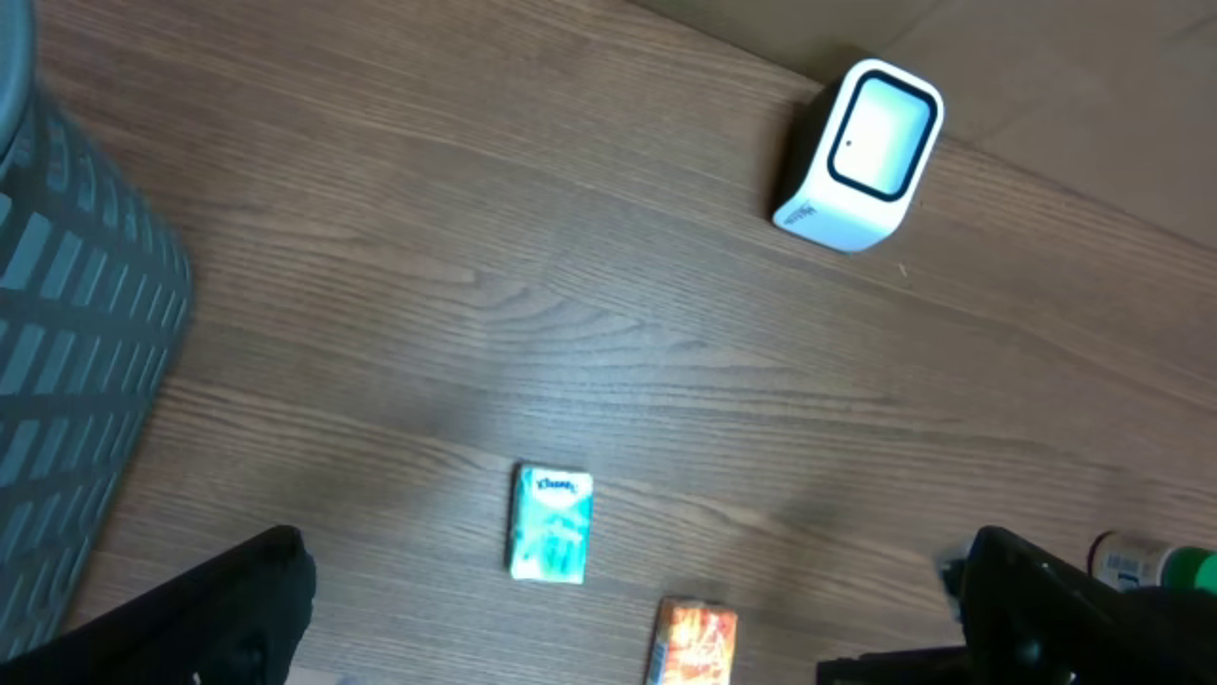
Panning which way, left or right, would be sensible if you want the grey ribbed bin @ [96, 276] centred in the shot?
left
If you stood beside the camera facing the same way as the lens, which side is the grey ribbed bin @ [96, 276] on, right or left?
left
